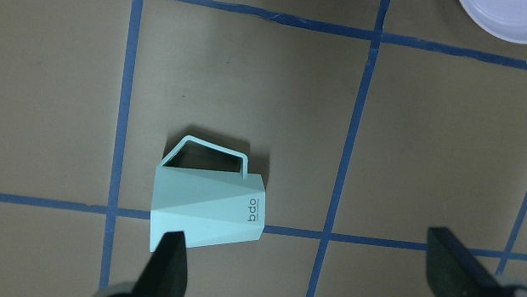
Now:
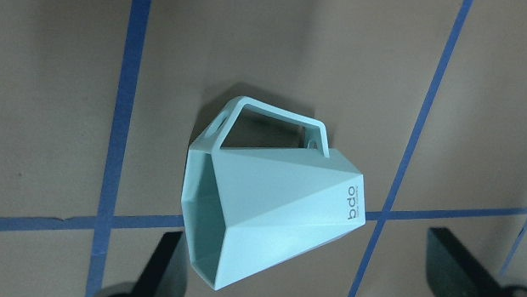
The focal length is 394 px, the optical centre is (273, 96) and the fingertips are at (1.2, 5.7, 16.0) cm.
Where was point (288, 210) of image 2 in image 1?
[197, 207]
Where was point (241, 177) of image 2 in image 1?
[171, 183]
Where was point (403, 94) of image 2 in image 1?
[324, 137]
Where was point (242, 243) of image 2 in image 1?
[164, 223]
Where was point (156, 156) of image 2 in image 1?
[140, 170]
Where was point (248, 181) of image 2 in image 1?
[174, 186]
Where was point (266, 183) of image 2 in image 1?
[186, 189]
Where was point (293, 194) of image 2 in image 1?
[203, 198]
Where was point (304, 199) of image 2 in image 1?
[211, 202]
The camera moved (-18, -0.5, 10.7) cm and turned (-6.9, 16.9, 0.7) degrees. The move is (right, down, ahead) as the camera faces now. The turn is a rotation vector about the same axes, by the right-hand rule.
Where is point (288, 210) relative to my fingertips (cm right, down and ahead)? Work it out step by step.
In image 1: (197, 207)
Lens distortion: small
With the camera's turn undone = (197, 207) rotated by (6.9, -16.9, -0.7) degrees = (70, 168)
Shift in x = 70 - 288 = -218 px
Pixels from centre = 70 - 273 = -203 px
Depth = (focal length * move right - pixels from centre * move ahead) / shift = (394 * (-18) - (-203) * 10.7) / (-218) = (-7092 - (-2172.1)) / (-218) = -4919.9 / (-218) = 22.6 cm
Right of the camera = (x - centre x) * depth / focal length = (288 - 273) * 22.6 / 394 = 0.9 cm
Down from the camera = (y - centre y) * depth / focal length = (210 - 96) * 22.6 / 394 = 6.5 cm
Offset = (right, down, depth) - fingertips = (0.9, 6.5, 22.6) - (1.2, 5.7, 16.0) = (-0.3, 0.8, 6.6) cm
Between the fingers? no
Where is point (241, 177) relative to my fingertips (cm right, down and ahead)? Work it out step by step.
In image 1: (171, 183)
Lens distortion: small
With the camera's turn undone = (171, 183) rotated by (6.9, -16.9, -0.7) degrees = (37, 144)
Shift in x = 37 - 241 = -204 px
Pixels from centre = 37 - 273 = -236 px
Depth = (focal length * move right - pixels from centre * move ahead) / shift = (394 * (-18) - (-236) * 10.7) / (-204) = (-7092 - (-2525.2)) / (-204) = -4566.8 / (-204) = 22.4 cm
Right of the camera = (x - centre x) * depth / focal length = (241 - 273) * 22.4 / 394 = -1.8 cm
Down from the camera = (y - centre y) * depth / focal length = (177 - 96) * 22.4 / 394 = 4.6 cm
Offset = (right, down, depth) - fingertips = (-1.8, 4.6, 22.4) - (1.2, 5.7, 16.0) = (-3.0, -1.1, 6.4) cm
Between the fingers? no
